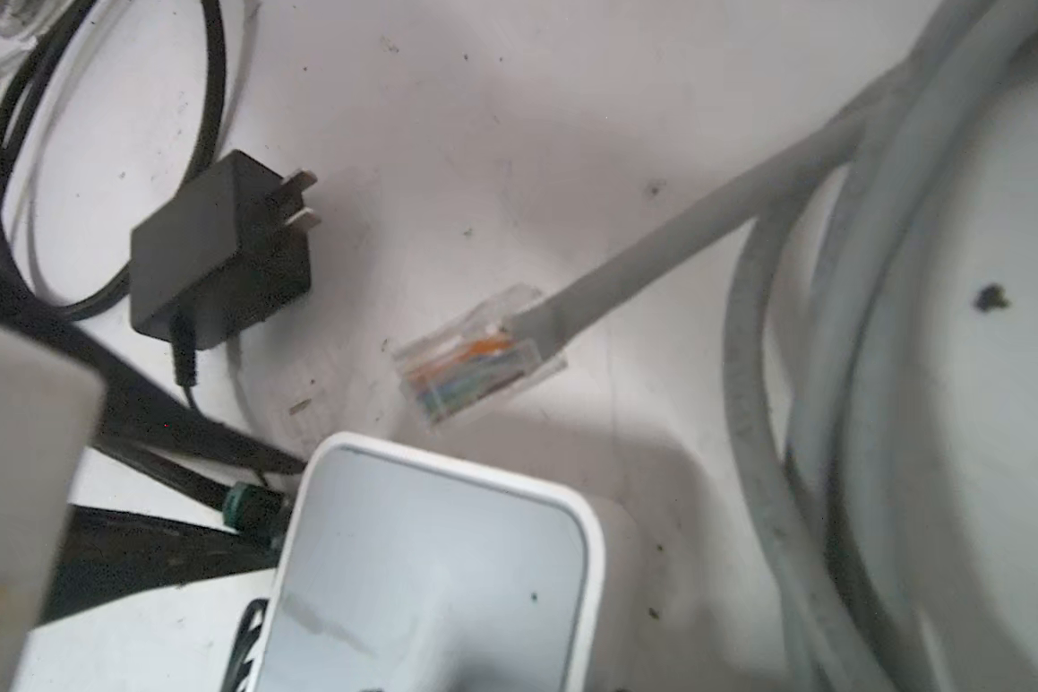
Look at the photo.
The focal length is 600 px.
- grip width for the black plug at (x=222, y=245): 0.057 m
